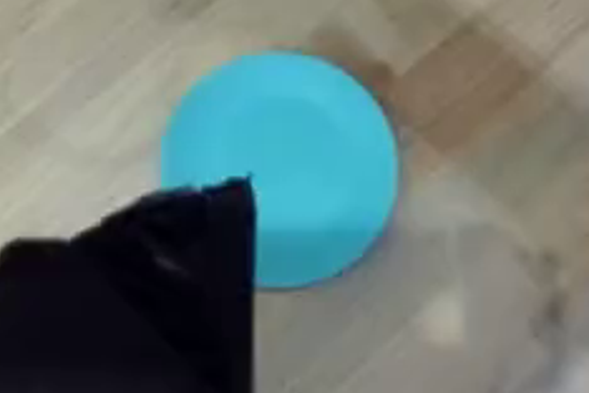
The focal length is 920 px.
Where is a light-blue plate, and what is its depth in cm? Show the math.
Position in the image: (280, 124)
Edges: (206, 75), (368, 247)
Size in the image = sqrt((368 - 206)^2 + (247 - 75)^2) = 236 px
Real size ≈ 11.5 cm
Distance = focal length * real size / size in the image = 920 * 11.5 / 236 = 44.8 cm
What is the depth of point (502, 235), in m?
0.446
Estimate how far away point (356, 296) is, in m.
0.438
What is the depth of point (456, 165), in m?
0.452
